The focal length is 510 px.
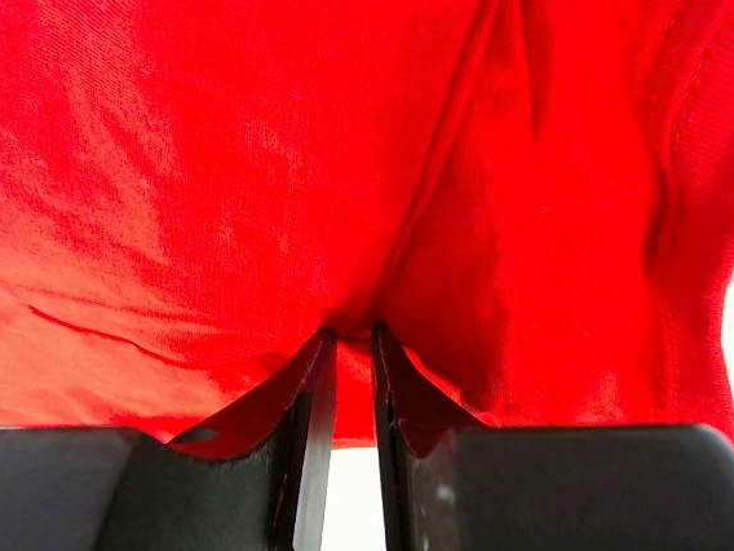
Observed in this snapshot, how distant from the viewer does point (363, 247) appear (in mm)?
122

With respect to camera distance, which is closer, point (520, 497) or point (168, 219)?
point (520, 497)

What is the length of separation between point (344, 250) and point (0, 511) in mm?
96

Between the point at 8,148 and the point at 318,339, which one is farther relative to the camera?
the point at 318,339

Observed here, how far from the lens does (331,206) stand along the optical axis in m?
0.112

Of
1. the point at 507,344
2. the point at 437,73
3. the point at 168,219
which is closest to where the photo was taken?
the point at 437,73

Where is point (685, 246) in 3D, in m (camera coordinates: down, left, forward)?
(-0.006, -0.067, 0.106)

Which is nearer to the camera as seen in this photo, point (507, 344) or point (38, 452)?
point (38, 452)

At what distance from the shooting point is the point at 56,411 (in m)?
0.223

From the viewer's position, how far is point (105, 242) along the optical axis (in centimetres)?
12.2

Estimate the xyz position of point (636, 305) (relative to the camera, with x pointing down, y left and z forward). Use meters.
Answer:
(0.007, -0.067, 0.125)

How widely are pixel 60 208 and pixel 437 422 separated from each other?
0.319 feet

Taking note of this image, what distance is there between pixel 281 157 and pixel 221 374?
9.3cm

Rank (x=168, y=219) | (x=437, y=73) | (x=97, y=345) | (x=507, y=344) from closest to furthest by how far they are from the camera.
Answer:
(x=437, y=73) < (x=168, y=219) < (x=507, y=344) < (x=97, y=345)

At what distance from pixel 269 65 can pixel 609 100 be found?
0.197 feet

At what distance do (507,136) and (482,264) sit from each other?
0.035 m

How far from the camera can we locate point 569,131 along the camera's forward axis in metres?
0.098

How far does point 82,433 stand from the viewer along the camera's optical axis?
0.111 ft

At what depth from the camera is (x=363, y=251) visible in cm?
12.3

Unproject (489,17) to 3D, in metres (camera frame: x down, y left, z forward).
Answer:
(-0.040, -0.019, 0.079)

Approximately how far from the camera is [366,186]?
4.25 inches

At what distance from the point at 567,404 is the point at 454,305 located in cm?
5.7

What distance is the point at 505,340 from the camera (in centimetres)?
14.1
